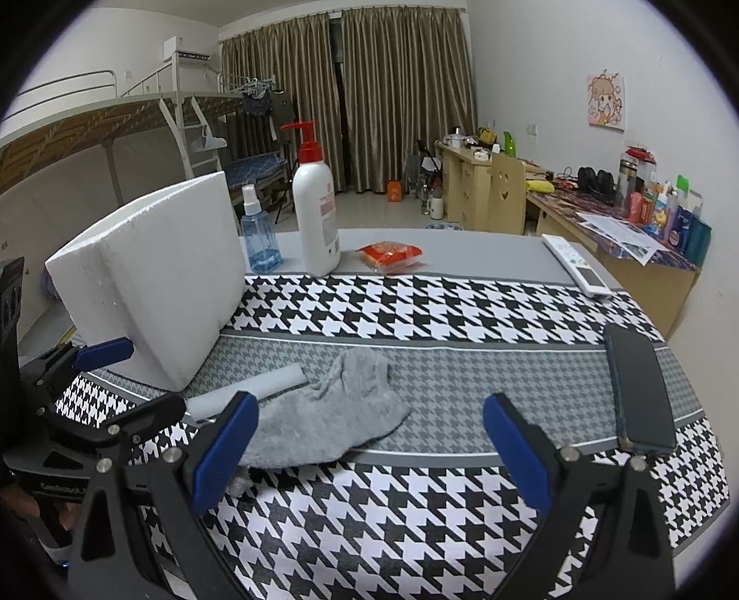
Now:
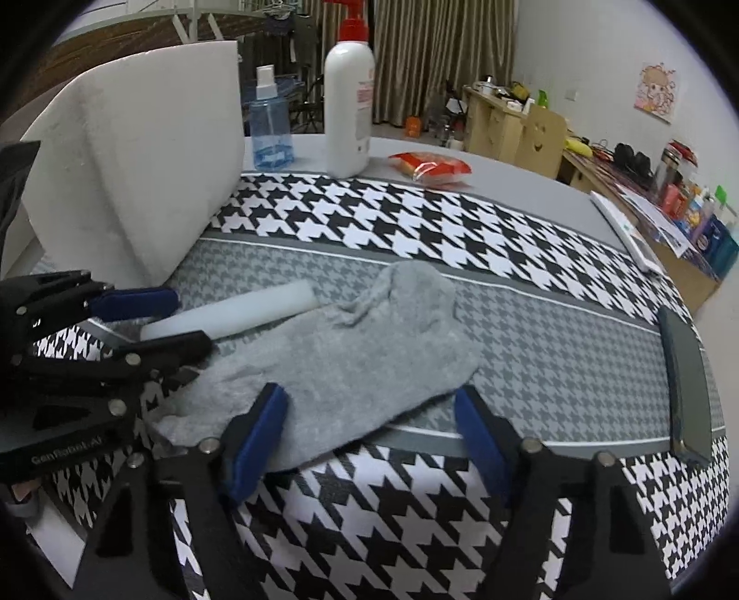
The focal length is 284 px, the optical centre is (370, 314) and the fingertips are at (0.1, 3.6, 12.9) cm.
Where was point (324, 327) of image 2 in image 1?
[303, 400]
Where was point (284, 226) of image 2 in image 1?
[279, 323]
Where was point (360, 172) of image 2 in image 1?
[334, 268]
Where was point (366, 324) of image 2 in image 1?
[327, 396]
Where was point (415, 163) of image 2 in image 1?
[376, 255]
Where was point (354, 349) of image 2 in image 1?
[321, 412]
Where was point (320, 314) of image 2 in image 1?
[300, 391]
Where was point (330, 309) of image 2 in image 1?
[307, 388]
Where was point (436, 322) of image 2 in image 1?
[375, 388]
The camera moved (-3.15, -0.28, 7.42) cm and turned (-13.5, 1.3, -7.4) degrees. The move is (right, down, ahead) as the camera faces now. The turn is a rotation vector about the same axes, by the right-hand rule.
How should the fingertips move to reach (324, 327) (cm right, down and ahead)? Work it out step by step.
In image 1: (303, 400)
Lens distortion: too large to triangulate
Estimated depth ≈ 13.6 cm
Right of the camera = (x - centre x) * depth / focal length = (324 - 370) * 13.6 / 284 = -2.2 cm
Down from the camera = (y - centre y) * depth / focal length = (327 - 314) * 13.6 / 284 = 0.6 cm
From the fingertips = (right, down, depth) - fingertips = (-2.2, 0.6, 13.6) - (0.1, 3.6, 12.9) = (-2.3, -3.0, 0.7) cm
Would closing now pinch that exact spot? no
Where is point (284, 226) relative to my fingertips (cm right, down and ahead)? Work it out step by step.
In image 1: (279, 323)
Lens distortion: too large to triangulate
Estimated depth ≈ 20.0 cm
Right of the camera ≈ -6.5 cm
Down from the camera ≈ -6.6 cm
From the fingertips = (right, down, depth) - fingertips = (-6.5, -6.6, 20.0) - (0.1, 3.6, 12.9) = (-6.6, -10.2, 7.1) cm
Would closing now pinch that exact spot? no
